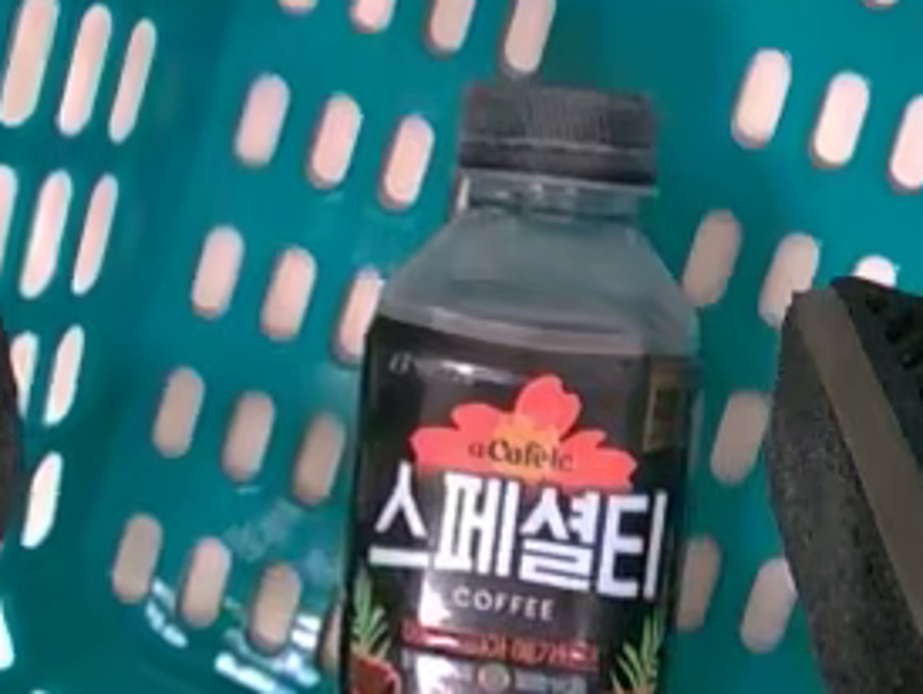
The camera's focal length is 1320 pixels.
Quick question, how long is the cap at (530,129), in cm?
3.8
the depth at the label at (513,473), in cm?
23.4
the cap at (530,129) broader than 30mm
No.
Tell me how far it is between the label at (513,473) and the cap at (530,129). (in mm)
63
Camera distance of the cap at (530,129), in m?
0.247
